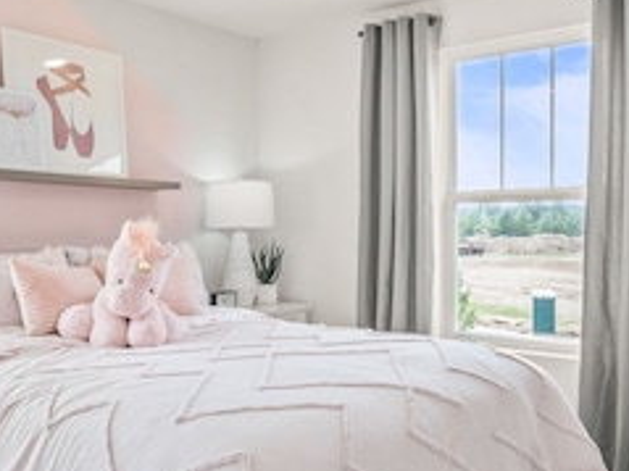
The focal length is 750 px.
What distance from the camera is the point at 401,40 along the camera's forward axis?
4175 mm

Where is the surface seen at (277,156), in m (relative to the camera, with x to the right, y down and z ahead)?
(-0.24, -0.50, 4.86)

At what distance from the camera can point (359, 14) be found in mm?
4446

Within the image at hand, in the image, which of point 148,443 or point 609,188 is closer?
point 148,443

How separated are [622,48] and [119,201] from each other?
2.62 metres

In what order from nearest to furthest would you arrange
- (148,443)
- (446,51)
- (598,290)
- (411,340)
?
(148,443) → (411,340) → (598,290) → (446,51)

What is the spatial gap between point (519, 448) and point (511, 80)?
230 cm

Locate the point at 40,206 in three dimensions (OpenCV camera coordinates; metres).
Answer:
(-1.35, -0.14, 3.71)

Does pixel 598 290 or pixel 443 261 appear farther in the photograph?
pixel 443 261

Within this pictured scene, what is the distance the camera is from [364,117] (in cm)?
431

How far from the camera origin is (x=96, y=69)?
13.0 ft

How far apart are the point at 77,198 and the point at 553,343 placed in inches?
99.8

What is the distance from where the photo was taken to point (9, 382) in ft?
7.02

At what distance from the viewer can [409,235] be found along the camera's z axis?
412 centimetres

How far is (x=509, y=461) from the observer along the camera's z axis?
2203 millimetres

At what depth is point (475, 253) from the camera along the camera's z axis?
4121 mm

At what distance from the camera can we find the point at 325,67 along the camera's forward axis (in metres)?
4.65

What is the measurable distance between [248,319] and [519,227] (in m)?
1.56

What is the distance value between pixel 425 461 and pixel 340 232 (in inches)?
108

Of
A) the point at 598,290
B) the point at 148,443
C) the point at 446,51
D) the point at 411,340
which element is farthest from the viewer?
the point at 446,51

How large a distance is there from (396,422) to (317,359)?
500mm

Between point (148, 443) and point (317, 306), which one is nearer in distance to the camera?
point (148, 443)

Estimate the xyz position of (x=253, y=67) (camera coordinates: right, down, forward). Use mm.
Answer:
(-399, -1095, 4996)
